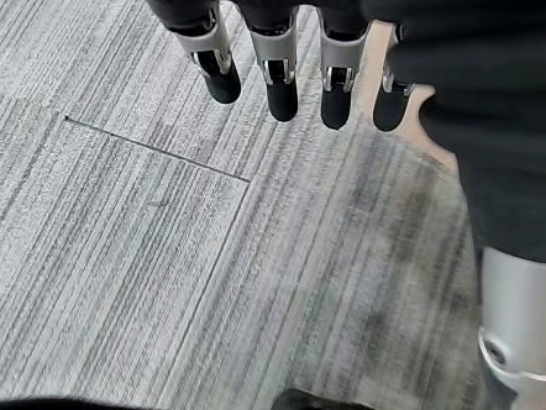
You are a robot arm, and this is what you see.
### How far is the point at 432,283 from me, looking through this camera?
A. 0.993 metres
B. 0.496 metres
B.

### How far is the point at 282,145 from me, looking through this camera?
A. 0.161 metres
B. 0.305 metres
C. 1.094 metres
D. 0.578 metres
D.

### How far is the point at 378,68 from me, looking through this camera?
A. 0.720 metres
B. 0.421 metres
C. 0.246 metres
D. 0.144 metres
B.

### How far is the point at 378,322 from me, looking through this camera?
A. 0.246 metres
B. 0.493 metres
B.

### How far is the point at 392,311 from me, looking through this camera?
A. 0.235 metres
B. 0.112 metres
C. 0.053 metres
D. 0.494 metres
D.

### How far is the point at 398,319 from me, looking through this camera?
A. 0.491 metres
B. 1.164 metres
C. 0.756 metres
A.

